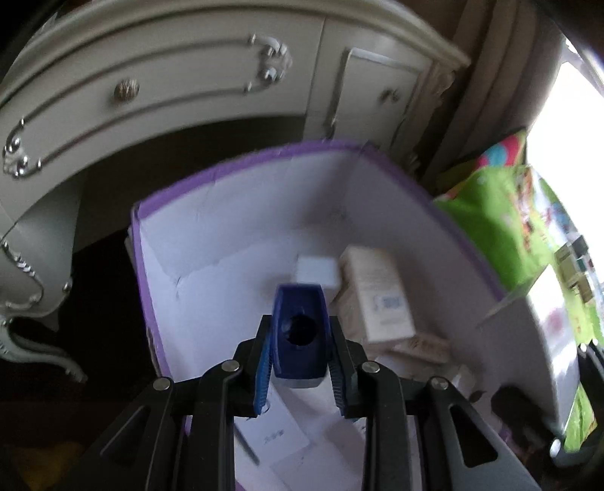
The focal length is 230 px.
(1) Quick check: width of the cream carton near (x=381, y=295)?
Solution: roughly 72 mm
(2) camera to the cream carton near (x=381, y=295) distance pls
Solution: roughly 202 mm
